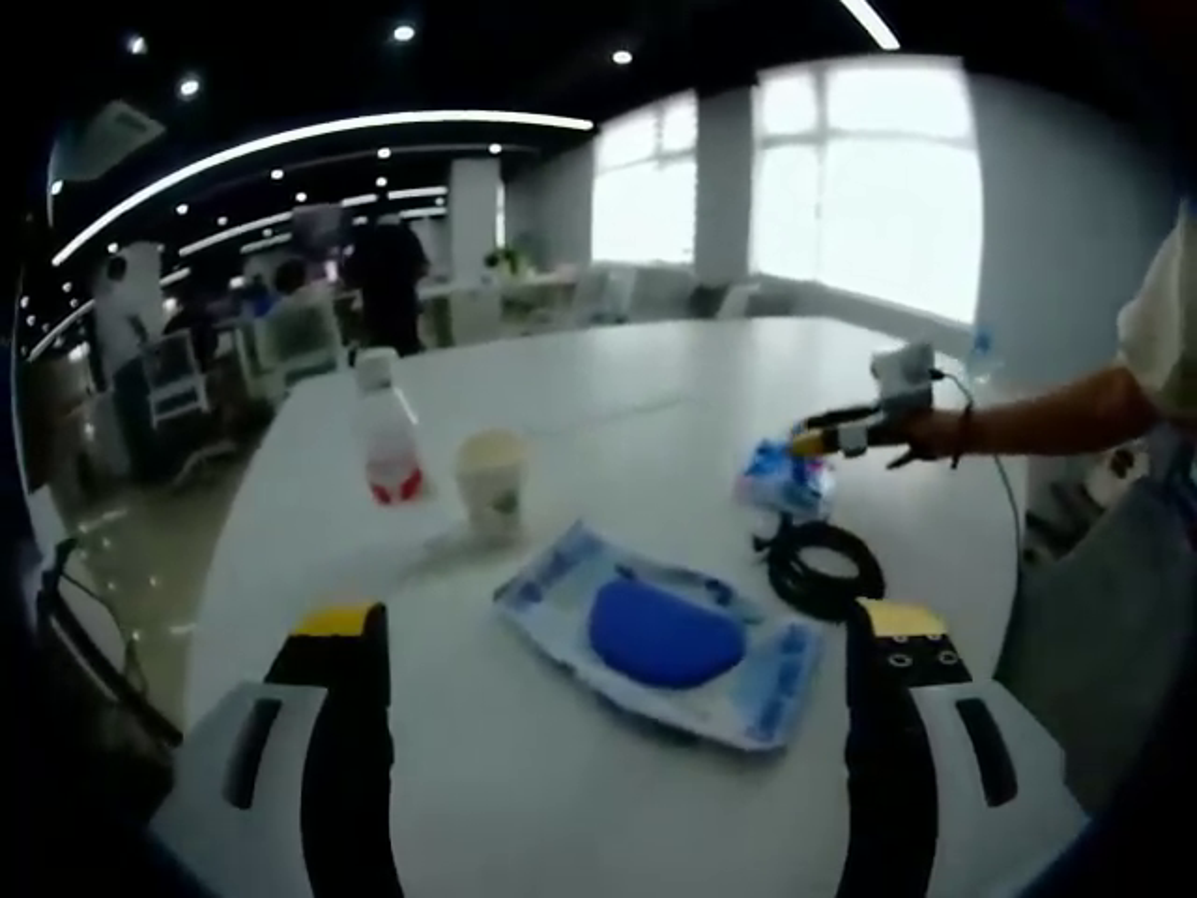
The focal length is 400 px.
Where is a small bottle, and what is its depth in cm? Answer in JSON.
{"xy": [384, 412], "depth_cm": 24.9}
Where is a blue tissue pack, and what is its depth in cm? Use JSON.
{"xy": [700, 659], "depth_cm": 21.0}
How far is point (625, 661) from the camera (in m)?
0.211
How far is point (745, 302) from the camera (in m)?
1.590
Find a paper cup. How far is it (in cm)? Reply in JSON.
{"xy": [492, 459], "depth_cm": 31.5}
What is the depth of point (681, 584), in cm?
28.5
